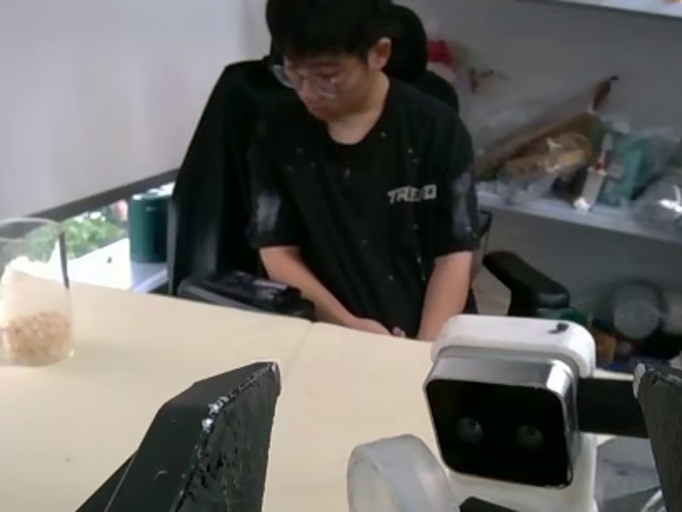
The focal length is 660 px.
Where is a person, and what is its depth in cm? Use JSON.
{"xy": [354, 169], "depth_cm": 110.7}
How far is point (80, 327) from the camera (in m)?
0.674
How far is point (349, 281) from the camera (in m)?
1.170
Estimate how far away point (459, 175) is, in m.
1.145
